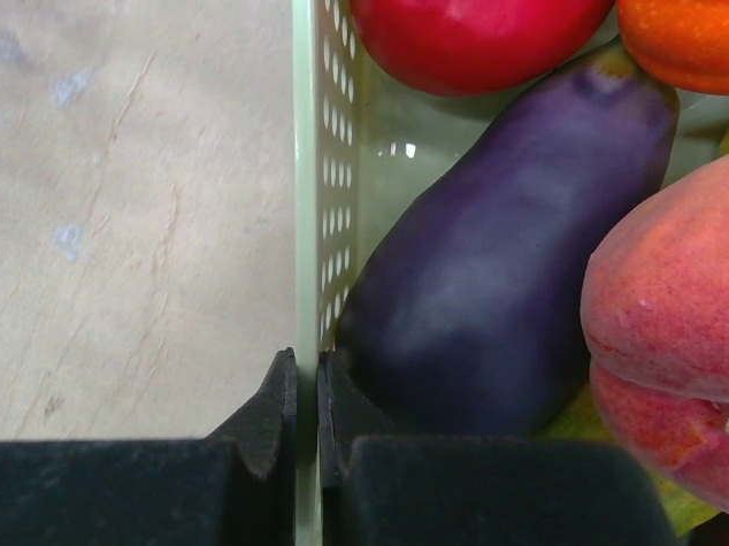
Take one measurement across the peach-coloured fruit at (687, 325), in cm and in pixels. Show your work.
Physical size ≈ 6.7 cm
Edge pixels: (687, 176), (687, 490)
Size in the image = 490 − 176 = 314 px
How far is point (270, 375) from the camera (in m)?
0.121
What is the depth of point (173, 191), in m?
0.222
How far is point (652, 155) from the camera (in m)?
0.133
